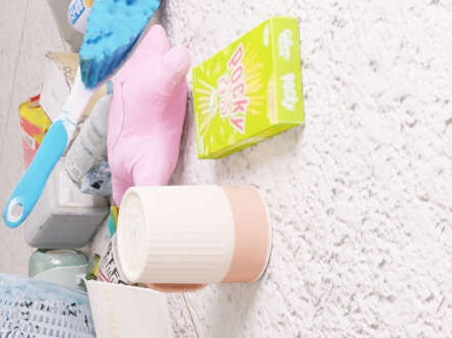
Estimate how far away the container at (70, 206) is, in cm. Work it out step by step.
Endpoints: (77, 186), (31, 247)
True size ~ 10.0 cm
Size in pixels = sqrt((77 - 31)**2 + (247 - 186)**2) = 76 px
Focal length ~ 930 px
Distance = focal length * true size / size in pixels = 930 * 10.0 / 76 = 122.4 cm
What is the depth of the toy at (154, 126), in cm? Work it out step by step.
Endpoints: (157, 24), (139, 187)
True size ~ 16.5 cm
Size in pixels = sqrt((157 - 139)**2 + (187 - 24)**2) = 164 px
Distance = focal length * true size / size in pixels = 930 * 16.5 / 164 = 93.6 cm
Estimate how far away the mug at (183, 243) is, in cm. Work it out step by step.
Endpoints: (114, 240), (272, 237)
True size ~ 13.2 cm
Size in pixels = sqrt((272 - 114)**2 + (240 - 237)**2) = 158 px
Distance = focal length * true size / size in pixels = 930 * 13.2 / 158 = 77.7 cm
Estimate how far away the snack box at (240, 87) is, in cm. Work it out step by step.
Endpoints: (295, 18), (200, 158)
True size ~ 14.1 cm
Size in pixels = sqrt((295 - 200)**2 + (158 - 18)**2) = 169 px
Distance = focal length * true size / size in pixels = 930 * 14.1 / 169 = 77.6 cm
